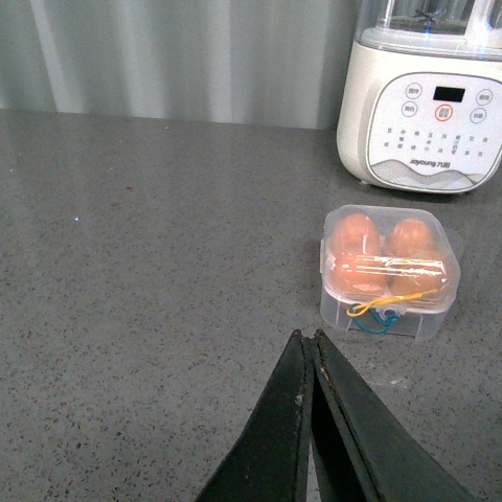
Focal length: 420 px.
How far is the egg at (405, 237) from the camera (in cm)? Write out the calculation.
Actual span ≈ 3.8 cm
Edges: (386, 243), (432, 231)
Apparent span = √((432 − 386)² + (243 − 231)²) = 48 px
Depth = focal length × actual span / apparent span = 420 × 3.8 / 48 = 33.2 cm
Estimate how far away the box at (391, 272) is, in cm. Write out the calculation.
Actual span ≈ 9.9 cm
Edges: (320, 267), (459, 277)
Apparent span = √((459 − 320)² + (277 − 267)²) = 139 px
Depth = focal length × actual span / apparent span = 420 × 9.9 / 139 = 29.9 cm
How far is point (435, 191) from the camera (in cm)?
50.2
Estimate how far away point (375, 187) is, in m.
0.548
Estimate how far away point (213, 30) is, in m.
0.674
